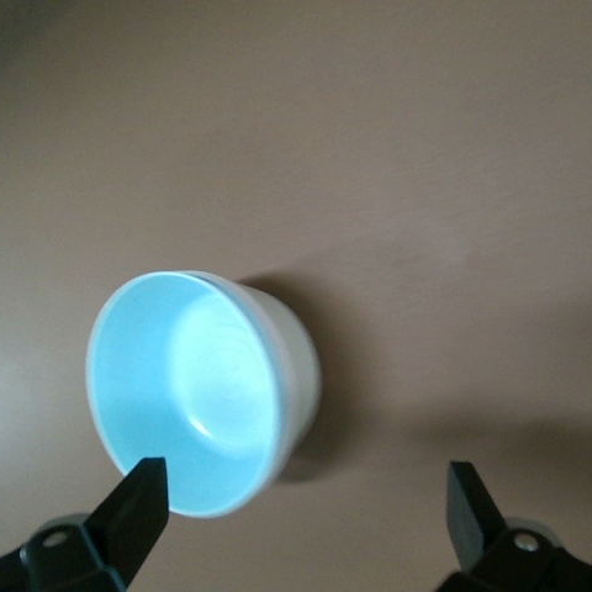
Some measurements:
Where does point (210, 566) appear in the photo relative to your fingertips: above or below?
below
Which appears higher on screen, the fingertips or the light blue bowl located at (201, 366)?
the light blue bowl located at (201, 366)
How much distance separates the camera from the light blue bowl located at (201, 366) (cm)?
28.4 cm
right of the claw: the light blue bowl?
nope
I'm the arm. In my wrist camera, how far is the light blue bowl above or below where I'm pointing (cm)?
0.5 cm up
